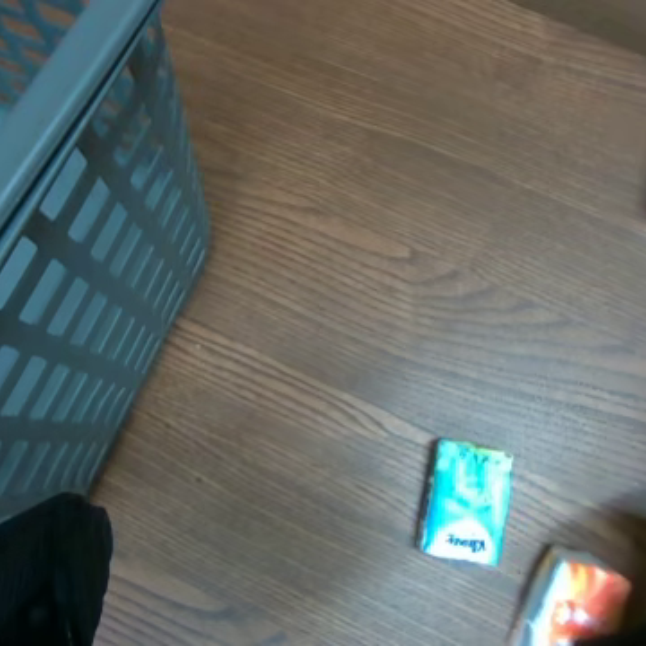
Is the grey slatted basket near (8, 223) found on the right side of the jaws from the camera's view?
no
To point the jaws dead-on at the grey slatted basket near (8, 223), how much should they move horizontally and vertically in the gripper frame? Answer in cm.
The sideways and vertical offset from the gripper's axis to the grey slatted basket near (8, 223) is 10.3 centimetres left and 2.7 centimetres up.
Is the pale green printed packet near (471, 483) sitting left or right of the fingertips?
The pale green printed packet near (471, 483)? right.
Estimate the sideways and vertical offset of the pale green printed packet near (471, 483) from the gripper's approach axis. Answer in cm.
Move the gripper 6.1 centimetres right and 19.3 centimetres down.
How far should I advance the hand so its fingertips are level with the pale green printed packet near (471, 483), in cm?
The pale green printed packet near (471, 483): 23.1 centimetres.
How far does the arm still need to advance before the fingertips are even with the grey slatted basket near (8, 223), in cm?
About 8.7 centimetres, forward only.
